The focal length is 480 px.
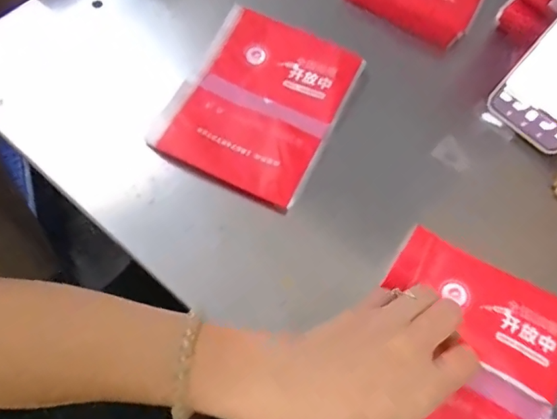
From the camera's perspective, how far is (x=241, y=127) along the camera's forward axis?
0.392 metres

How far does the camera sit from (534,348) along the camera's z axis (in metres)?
0.325

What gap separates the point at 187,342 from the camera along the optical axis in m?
0.235

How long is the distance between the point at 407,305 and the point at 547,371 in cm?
11.7

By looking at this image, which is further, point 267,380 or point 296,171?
point 296,171

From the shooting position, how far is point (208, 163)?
1.233 ft

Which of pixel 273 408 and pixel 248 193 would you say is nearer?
pixel 273 408

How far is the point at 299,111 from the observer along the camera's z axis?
0.409m

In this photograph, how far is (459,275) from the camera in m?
0.350

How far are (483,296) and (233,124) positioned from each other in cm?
23.2

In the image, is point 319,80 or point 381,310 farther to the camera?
point 319,80

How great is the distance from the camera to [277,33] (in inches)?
16.97

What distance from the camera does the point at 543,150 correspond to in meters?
0.400

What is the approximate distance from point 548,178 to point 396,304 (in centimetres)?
20.5

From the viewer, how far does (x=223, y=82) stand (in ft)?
1.336

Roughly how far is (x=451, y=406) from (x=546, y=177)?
205 mm

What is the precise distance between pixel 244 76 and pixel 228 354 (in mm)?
255

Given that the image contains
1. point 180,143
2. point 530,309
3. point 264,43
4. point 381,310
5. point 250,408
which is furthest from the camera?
point 264,43

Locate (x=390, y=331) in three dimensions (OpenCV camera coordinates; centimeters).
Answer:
(6.4, 7.0, 27.3)

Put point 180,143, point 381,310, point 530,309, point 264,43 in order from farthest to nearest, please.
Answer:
point 264,43
point 180,143
point 530,309
point 381,310

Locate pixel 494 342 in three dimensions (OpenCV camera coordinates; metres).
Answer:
(0.147, 0.090, 0.327)

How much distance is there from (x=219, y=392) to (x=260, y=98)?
0.255m

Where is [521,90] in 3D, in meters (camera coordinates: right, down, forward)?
(0.203, -0.099, 0.402)
